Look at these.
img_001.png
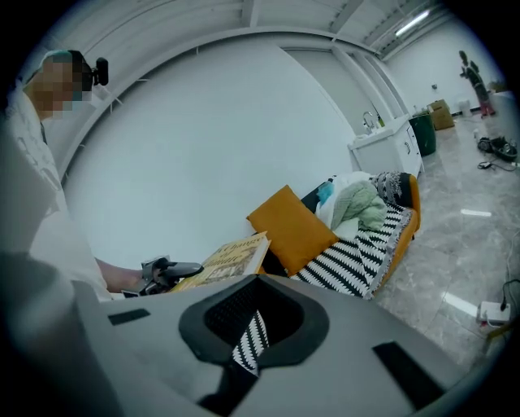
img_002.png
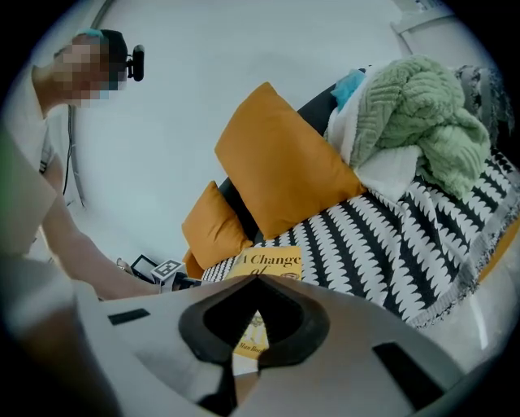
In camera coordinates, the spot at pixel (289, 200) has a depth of 33.6 cm.
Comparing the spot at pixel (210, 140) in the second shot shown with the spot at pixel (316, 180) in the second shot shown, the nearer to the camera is the spot at pixel (316, 180) in the second shot shown.
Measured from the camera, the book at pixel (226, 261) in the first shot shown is 22.8 cm away.
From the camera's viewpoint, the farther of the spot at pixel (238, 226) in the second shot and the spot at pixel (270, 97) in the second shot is the spot at pixel (238, 226) in the second shot.
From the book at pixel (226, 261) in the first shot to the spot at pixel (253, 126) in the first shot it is 88.7 cm.
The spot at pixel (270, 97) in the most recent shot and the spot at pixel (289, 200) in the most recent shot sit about 33.0 cm from each other.
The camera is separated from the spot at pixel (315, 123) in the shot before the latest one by 82.7 cm.
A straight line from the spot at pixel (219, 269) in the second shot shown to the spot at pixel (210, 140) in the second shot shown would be 61.5 cm long.
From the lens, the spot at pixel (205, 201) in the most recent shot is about 50.7 cm away.
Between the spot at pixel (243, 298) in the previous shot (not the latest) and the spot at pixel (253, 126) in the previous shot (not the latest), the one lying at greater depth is the spot at pixel (253, 126) in the previous shot (not the latest).
